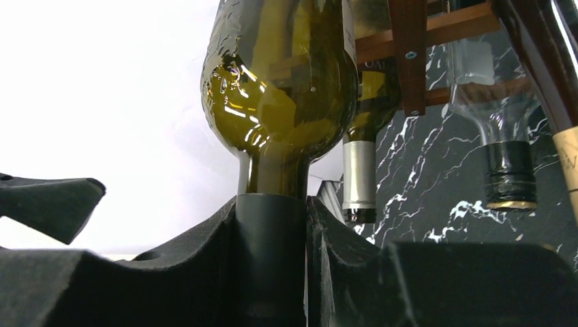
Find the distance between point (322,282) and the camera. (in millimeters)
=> about 81 millimeters
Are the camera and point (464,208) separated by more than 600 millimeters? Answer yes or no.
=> no
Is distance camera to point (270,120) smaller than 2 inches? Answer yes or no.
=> no
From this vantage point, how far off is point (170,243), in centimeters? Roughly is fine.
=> about 8 centimeters
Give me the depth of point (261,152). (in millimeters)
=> about 113 millimeters
